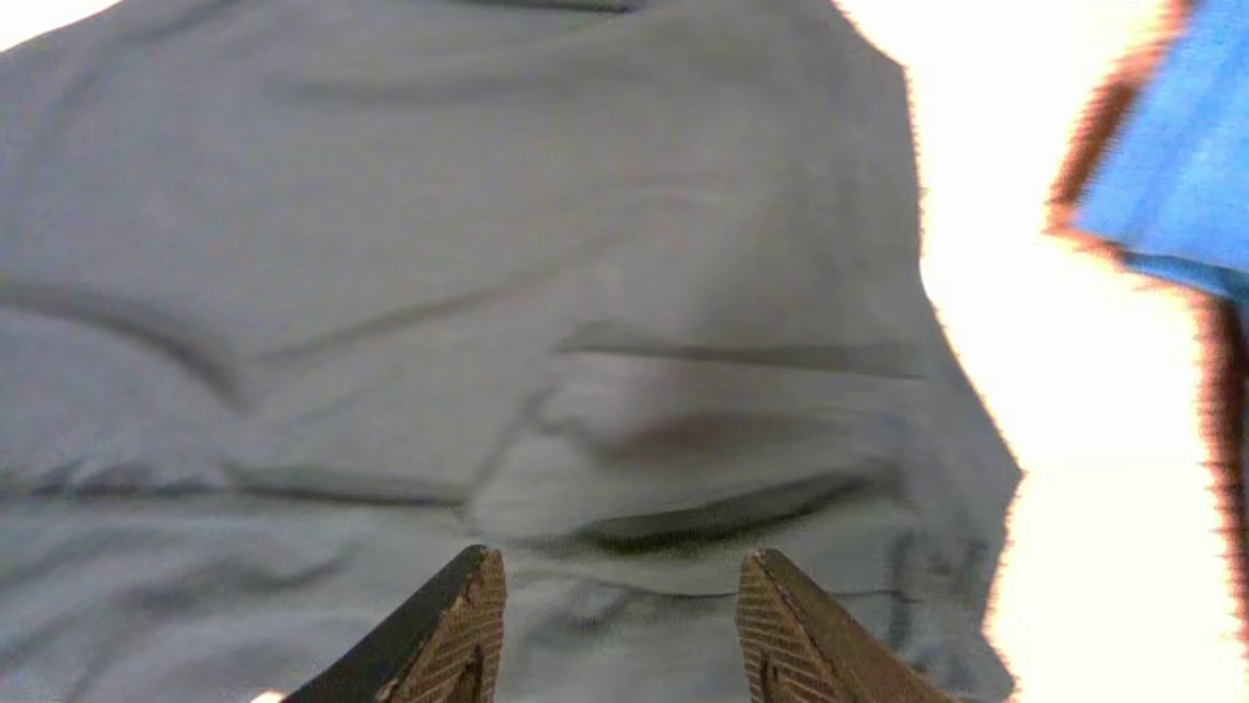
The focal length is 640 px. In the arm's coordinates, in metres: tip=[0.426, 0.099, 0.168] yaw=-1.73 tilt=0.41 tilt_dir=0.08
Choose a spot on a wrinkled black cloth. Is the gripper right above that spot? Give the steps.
Wrinkled black cloth: pixel (490, 256)
Going straight down, the gripper lands at: (662, 420)
Gap right in the picture ≈ -0.076 m
Gap up in the picture ≈ 0.070 m
Picture right, in the arm's axes = (cos(yaw), sin(yaw)) = (cos(-1.73), sin(-1.73)) = (-0.159, -0.987)
Picture up, in the arm's axes = (-sin(yaw), cos(yaw)) = (0.987, -0.159)
Move = gap right · picture right + gap up · picture up = -0.076 · (-0.159, -0.987) + 0.070 · (0.987, -0.159) = (0.081, 0.064) m
Goal = tip + move = (0.426, 0.099) + (0.081, 0.064) = (0.507, 0.163) m
Distance to move = √(0.081² + 0.064²) = 0.103 m
Lined up (within 0.02 m)? 0.103 ≥ 0.02, so no
